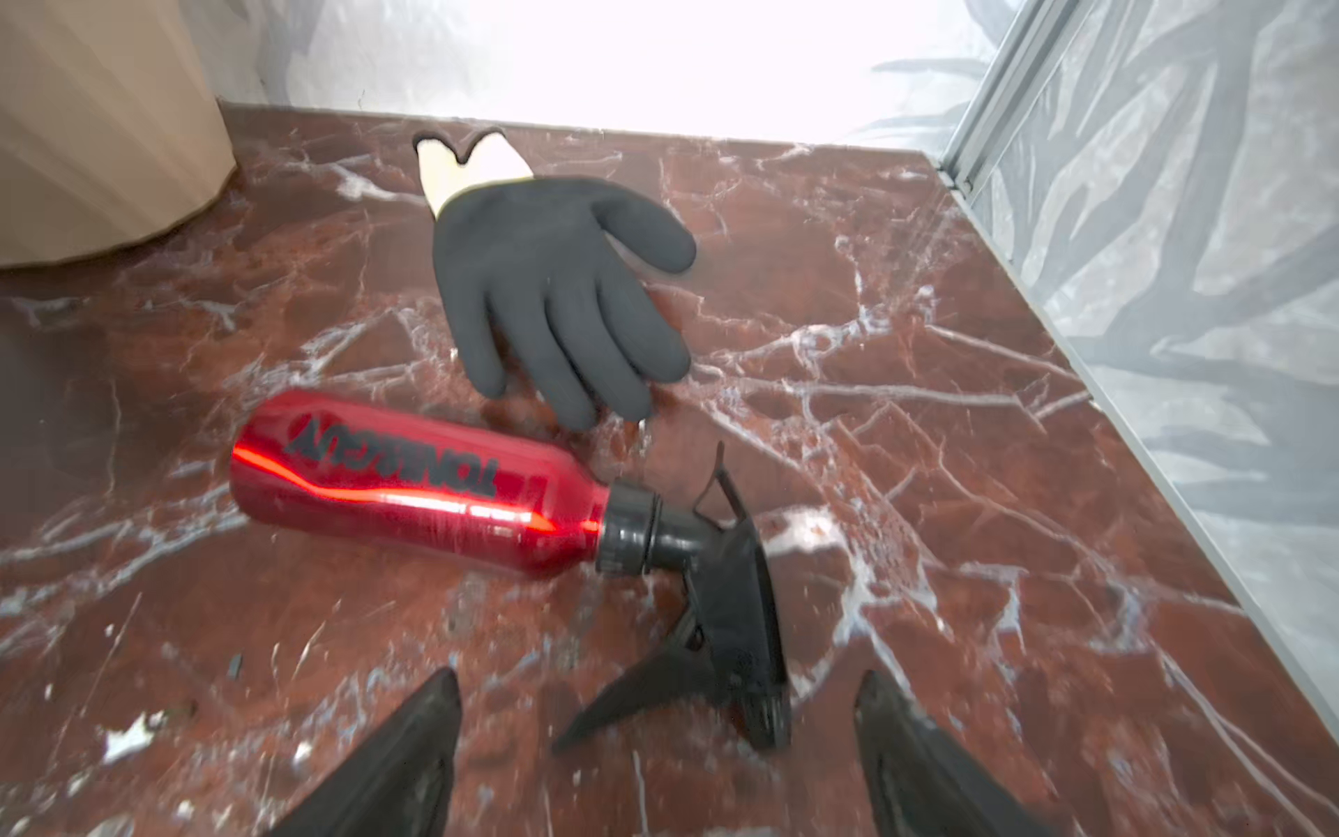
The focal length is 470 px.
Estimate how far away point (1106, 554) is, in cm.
20.5
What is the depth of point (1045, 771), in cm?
15.7
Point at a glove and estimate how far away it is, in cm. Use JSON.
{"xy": [527, 266], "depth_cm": 23.2}
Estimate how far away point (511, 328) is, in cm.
22.0
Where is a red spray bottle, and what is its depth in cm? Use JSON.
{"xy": [346, 469], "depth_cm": 15.1}
